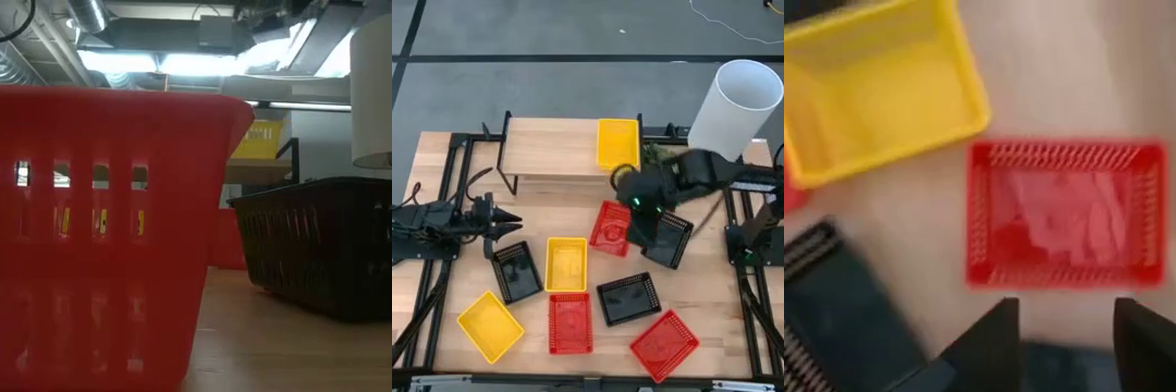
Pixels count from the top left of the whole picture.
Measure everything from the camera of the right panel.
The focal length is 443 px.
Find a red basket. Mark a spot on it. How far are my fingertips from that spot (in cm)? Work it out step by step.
Where the fingertips would meet: pixel (1069, 319), depth ≈ 10.9 cm
Red basket: pixel (1065, 214), depth ≈ 38.0 cm
Forward = object depth - fingertip depth = 38.0 - 10.9 = 27.1 cm
Right of the fingertips ≈ 2.3 cm
Down from the fingertips ≈ -4.4 cm
Total distance = √(forward² + right² + down²) = √(27.1² + 2.3² + (-4.4)²) = 27.6 cm
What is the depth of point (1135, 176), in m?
0.38
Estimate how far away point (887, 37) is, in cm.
35.2
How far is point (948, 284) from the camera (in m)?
0.38
